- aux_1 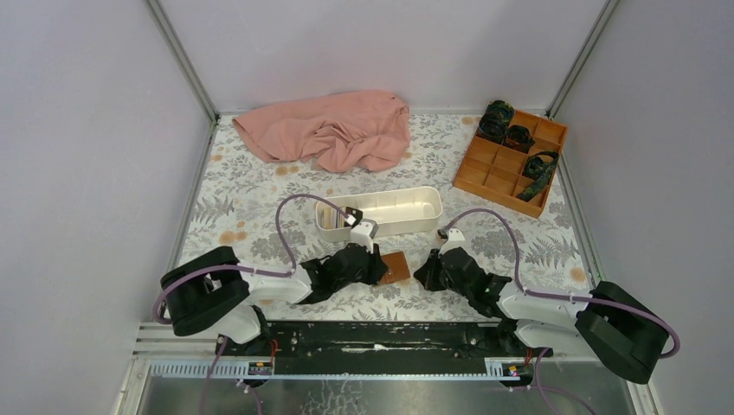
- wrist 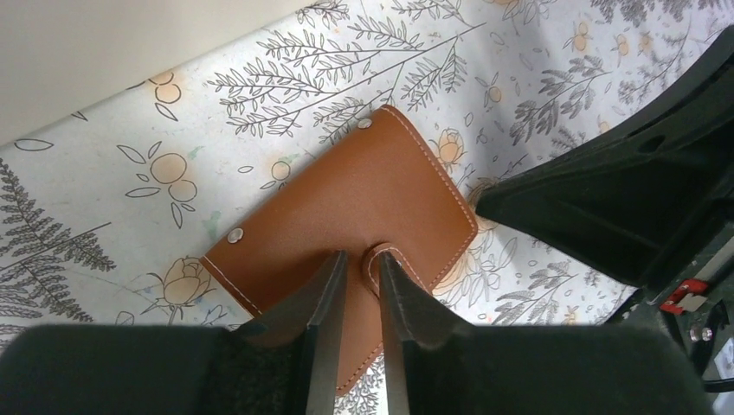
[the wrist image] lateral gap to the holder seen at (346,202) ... left by 0.3 inches
